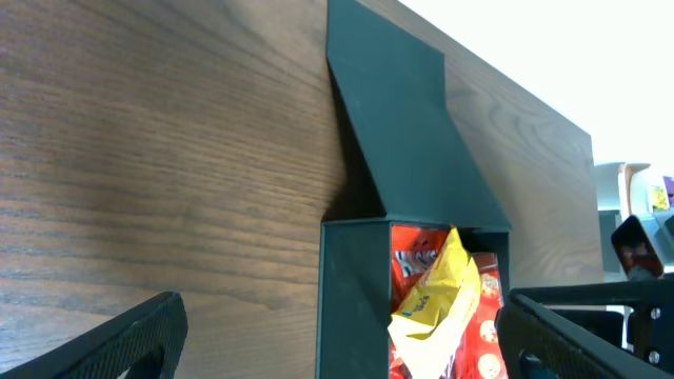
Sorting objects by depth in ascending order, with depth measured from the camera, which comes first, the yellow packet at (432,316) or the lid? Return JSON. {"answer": "the yellow packet"}
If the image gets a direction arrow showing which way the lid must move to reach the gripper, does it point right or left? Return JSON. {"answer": "left"}
